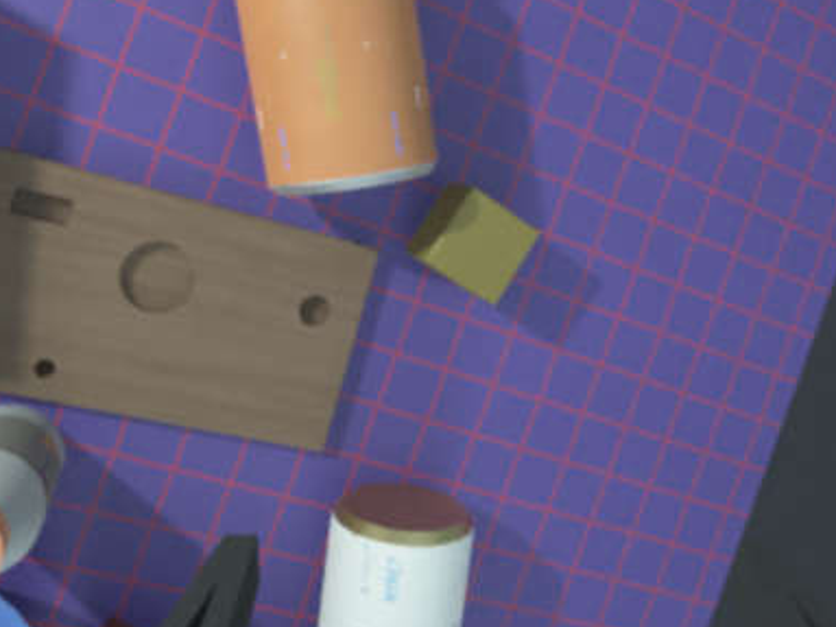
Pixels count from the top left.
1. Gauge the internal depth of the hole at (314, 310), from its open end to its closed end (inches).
0.3
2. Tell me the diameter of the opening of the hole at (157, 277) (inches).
1.3
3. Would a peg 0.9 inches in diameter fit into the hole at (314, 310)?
No.
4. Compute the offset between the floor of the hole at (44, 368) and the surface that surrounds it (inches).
0.3
